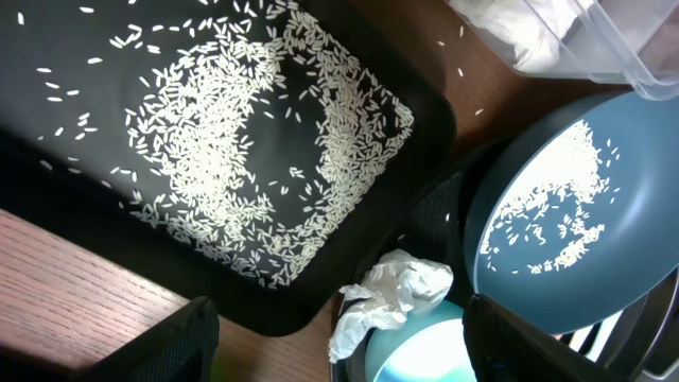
<question>What's the camera's distance to the surface at x=646, y=19?</question>
<answer>20.1 cm.</answer>
<question>What's the camera's distance to the surface at x=412, y=109?</question>
<answer>23.5 cm.</answer>
<question>What's the camera's distance to the surface at x=25, y=366?</question>
<answer>23.1 cm.</answer>
<question>What's the camera's distance to the surface at x=237, y=291?</question>
<answer>23.7 cm.</answer>
<question>What's the camera's distance to the surface at x=195, y=131?</question>
<answer>20.9 cm.</answer>
<question>What's the camera's distance to the surface at x=38, y=225?</question>
<answer>17.5 cm.</answer>
<question>If I'm looking through this camera, how far away is the surface at x=491, y=57?</question>
<answer>24.6 cm.</answer>
